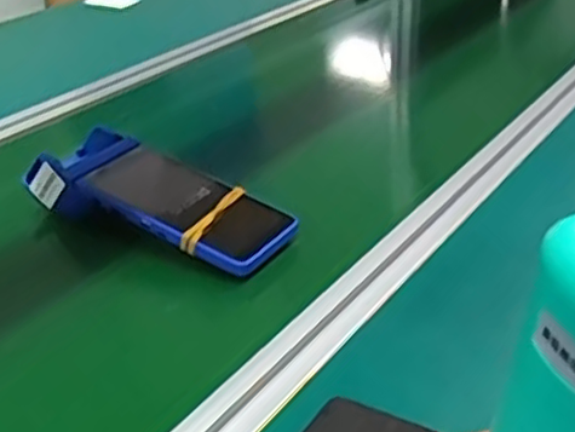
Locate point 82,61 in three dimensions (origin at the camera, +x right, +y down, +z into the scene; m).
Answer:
(-0.322, -0.244, 1.270)

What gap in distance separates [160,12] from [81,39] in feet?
0.552

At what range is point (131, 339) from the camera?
37.64 inches

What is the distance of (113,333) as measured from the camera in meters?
0.952

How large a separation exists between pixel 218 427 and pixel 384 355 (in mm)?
105

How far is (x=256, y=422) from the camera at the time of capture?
0.414 metres

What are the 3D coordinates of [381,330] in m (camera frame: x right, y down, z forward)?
(0.055, 0.067, 0.461)

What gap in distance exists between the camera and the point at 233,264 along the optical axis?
56.9 centimetres

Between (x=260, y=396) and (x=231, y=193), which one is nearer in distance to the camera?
(x=260, y=396)

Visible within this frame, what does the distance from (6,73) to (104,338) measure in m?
0.473

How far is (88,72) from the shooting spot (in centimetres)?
127.9

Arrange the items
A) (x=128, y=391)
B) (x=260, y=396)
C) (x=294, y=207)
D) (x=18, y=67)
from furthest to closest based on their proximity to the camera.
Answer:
(x=294, y=207)
(x=18, y=67)
(x=128, y=391)
(x=260, y=396)

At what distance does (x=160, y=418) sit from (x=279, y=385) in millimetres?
592

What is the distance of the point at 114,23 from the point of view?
1.305 metres

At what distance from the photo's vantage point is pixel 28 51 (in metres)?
1.209

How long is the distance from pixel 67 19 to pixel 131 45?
11.4 cm

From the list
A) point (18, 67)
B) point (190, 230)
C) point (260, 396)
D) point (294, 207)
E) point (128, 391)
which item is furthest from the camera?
point (294, 207)

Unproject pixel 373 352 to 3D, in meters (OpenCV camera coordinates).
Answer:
(0.050, 0.080, 0.459)

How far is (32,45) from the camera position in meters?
1.212

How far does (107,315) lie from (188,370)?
125 mm

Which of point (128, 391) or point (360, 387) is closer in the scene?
point (360, 387)

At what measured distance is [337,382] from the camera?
0.455 meters
